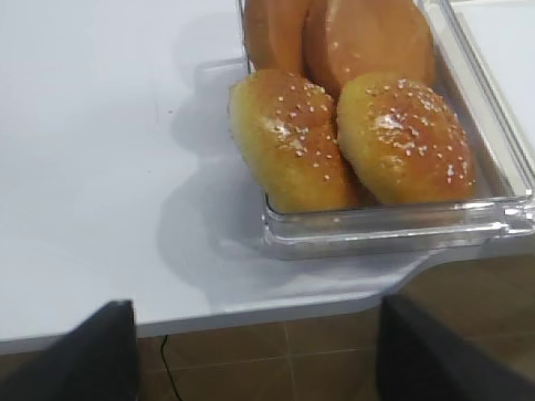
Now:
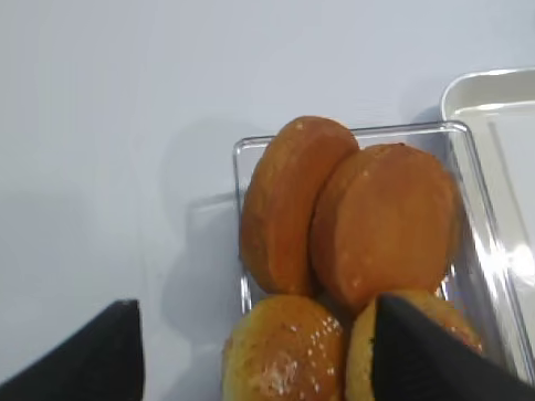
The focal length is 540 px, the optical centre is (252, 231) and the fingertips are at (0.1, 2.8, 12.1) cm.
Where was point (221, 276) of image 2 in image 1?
[225, 113]
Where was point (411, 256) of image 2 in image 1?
[393, 64]
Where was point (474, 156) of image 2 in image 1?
[448, 8]
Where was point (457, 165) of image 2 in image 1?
[429, 14]
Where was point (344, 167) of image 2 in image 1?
out of view
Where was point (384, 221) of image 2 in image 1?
[368, 25]
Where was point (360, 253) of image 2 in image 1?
[349, 46]
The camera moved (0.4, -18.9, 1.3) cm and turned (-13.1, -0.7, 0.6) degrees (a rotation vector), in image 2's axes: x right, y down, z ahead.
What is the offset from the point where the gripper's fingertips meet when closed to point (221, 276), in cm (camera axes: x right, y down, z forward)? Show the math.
Same point in image 1: (225, 113)
Lens distortion: small
Without the rotation = (225, 113) rotated by (13.1, 0.7, -0.6) degrees = (228, -25)
Disparity in y = -25 - 276 = -301 px
Pixels from centre = -25 - 231 = -256 px
Depth = (focal length * move down - pixels from centre * move ahead) / disparity = (540 * (-18.9) - (-256) * 1.3) / (-301) = (-10206 - (-332.8)) / (-301) = -9873.2 / (-301) = 32.8 cm
Right of the camera = (x - centre x) * depth / focal length = (221 - 252) * 32.8 / 540 = -1.9 cm
Down from the camera = (y - centre y) * depth / focal length = (276 - 231) * 32.8 / 540 = 2.7 cm
From the fingertips = (right, down, depth) - fingertips = (-1.9, 2.7, 32.8) - (0.1, 2.8, 12.1) = (-2.0, -0.1, 20.7) cm
Between the fingers? no
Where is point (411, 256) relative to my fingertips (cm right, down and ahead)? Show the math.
Same point in image 1: (393, 64)
Lens distortion: small
Without the rotation = (393, 64) rotated by (13.1, 0.7, -0.6) degrees = (413, -87)
Disparity in y = -87 - 256 = -343 px
Pixels from centre = -87 - 231 = -318 px
Depth = (focal length * move down - pixels from centre * move ahead) / disparity = (540 * (-18.9) - (-318) * 1.3) / (-343) = (-10206 - (-413.4)) / (-343) = -9792.6 / (-343) = 28.5 cm
Right of the camera = (x - centre x) * depth / focal length = (411 - 252) * 28.5 / 540 = 8.4 cm
Down from the camera = (y - centre y) * depth / focal length = (256 - 231) * 28.5 / 540 = 1.3 cm
From the fingertips = (right, down, depth) - fingertips = (8.4, 1.3, 28.5) - (0.1, 2.8, 12.1) = (8.3, -1.5, 16.4) cm
Between the fingers? no
